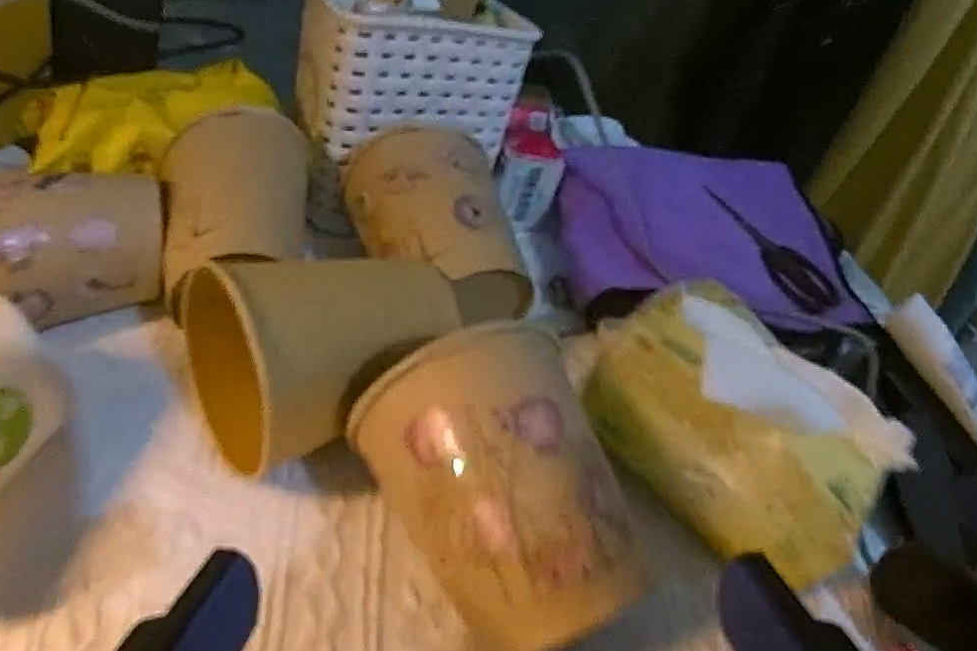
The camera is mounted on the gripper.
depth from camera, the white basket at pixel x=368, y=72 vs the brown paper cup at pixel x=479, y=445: farther
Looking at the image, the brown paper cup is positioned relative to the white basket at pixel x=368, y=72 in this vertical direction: down.
